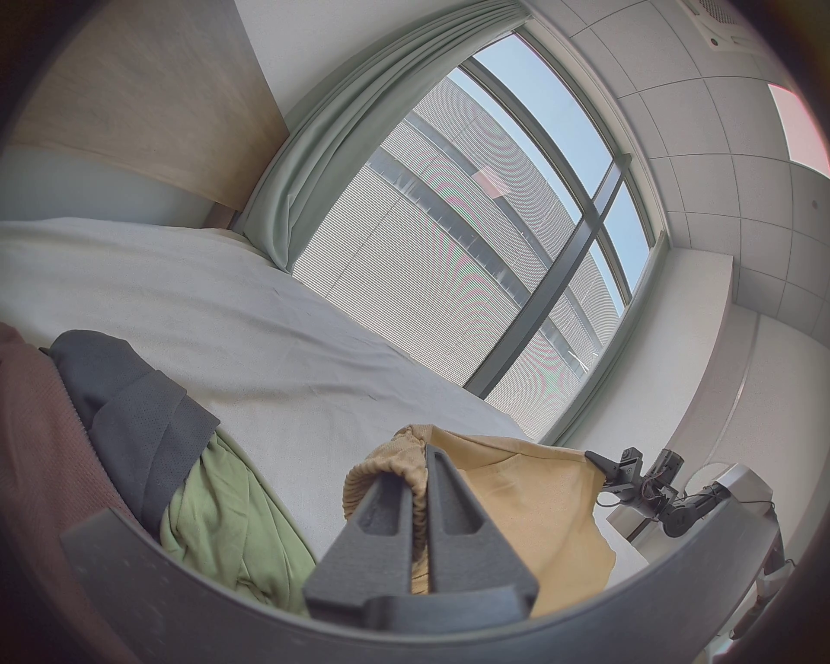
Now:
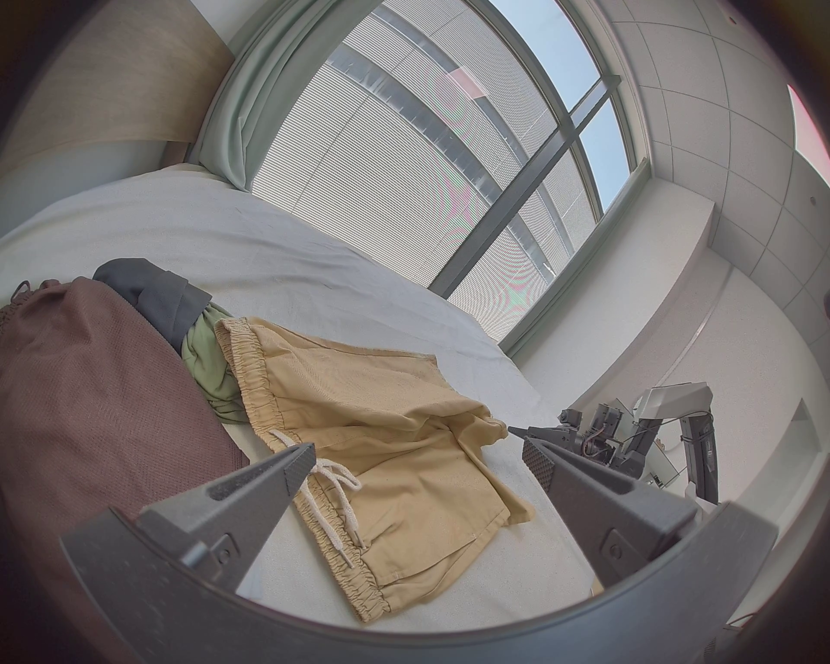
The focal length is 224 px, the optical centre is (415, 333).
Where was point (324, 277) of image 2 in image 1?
[367, 384]
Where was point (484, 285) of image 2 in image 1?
[521, 384]
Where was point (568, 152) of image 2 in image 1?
[595, 240]
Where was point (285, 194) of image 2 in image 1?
[325, 282]
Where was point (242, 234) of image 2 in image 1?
[276, 321]
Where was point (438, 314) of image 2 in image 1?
[481, 421]
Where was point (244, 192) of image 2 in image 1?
[285, 273]
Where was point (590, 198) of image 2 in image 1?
[618, 283]
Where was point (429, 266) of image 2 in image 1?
[461, 364]
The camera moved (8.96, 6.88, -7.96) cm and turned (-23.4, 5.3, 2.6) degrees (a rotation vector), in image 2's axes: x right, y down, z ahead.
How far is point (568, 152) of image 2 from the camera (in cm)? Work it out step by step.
Same point in image 1: (595, 240)
Lens distortion: too large to triangulate
Depth by eye ~ 118.4 cm
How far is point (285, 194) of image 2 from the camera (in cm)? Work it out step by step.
Same point in image 1: (325, 282)
Lens distortion: too large to triangulate
Depth by eye ~ 86.1 cm
